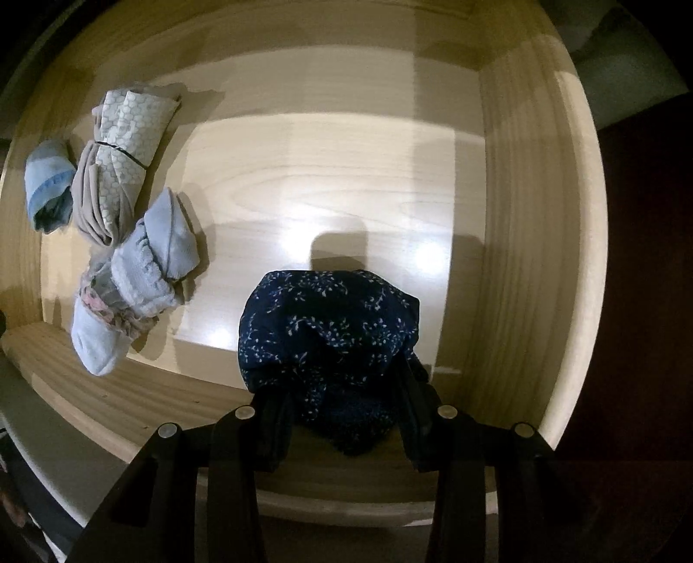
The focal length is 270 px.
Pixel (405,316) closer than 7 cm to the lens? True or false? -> False.
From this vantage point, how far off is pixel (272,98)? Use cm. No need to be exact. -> 13 cm.
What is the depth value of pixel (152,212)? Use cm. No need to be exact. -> 12 cm.
